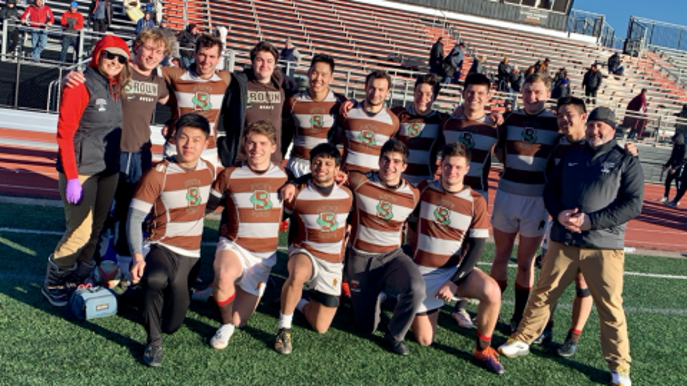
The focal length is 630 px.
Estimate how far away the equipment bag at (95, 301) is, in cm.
424.2
